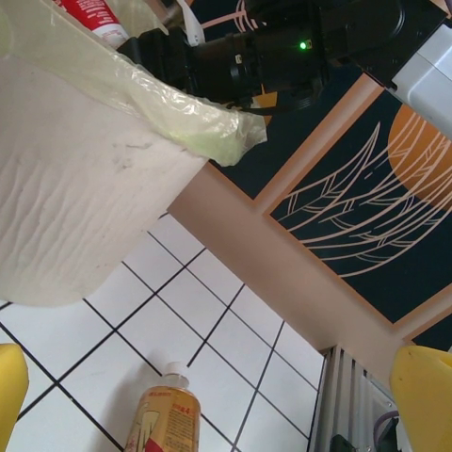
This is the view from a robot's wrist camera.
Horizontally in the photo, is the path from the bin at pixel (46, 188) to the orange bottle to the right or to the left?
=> right
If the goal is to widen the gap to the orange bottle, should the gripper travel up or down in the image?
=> up
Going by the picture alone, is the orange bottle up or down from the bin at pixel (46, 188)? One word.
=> down
